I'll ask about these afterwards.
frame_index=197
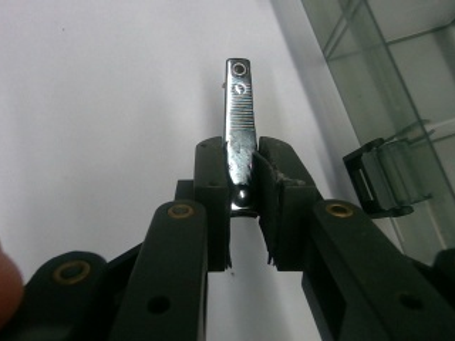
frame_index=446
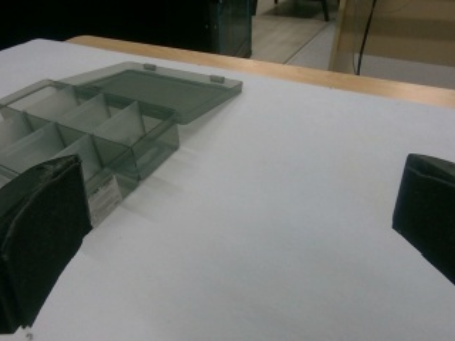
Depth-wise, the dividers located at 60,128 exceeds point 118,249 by 62 mm.
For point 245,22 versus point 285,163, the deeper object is point 245,22.
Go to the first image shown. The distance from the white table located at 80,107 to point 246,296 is 108 mm.
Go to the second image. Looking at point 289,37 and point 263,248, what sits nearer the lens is point 263,248.
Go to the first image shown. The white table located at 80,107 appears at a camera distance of 136 mm.
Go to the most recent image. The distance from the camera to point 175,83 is 417 mm.
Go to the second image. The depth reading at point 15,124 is 297 mm.
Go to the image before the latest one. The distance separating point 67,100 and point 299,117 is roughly 104 mm.
